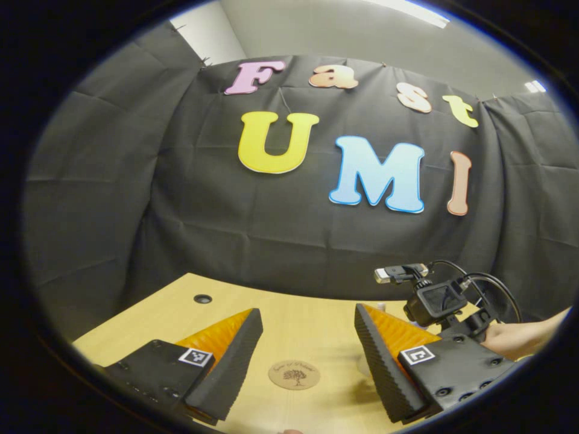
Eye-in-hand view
Camera distance of the point at (x=463, y=164)? Use centimetres. Round it. Answer in a sentence.
The point at (x=463, y=164) sits 70 centimeters from the camera.
How far is it from the point at (x=392, y=190) over to the point at (x=344, y=265)? Use centimetres. Round it. Answer in a sentence.
The Euclidean distance from the point at (x=392, y=190) to the point at (x=344, y=265) measures 44 centimeters.
How far does the point at (x=344, y=265) lie from the point of view of this shot? Use centimetres. Round it. Answer in a sentence.
From the lens, the point at (x=344, y=265) is about 78 centimeters away.
For this photo, is the point at (x=325, y=130) or the point at (x=251, y=343) closer to the camera? Answer in a sentence.
Comparing the point at (x=325, y=130) with the point at (x=251, y=343), the nearer to the camera is the point at (x=251, y=343).
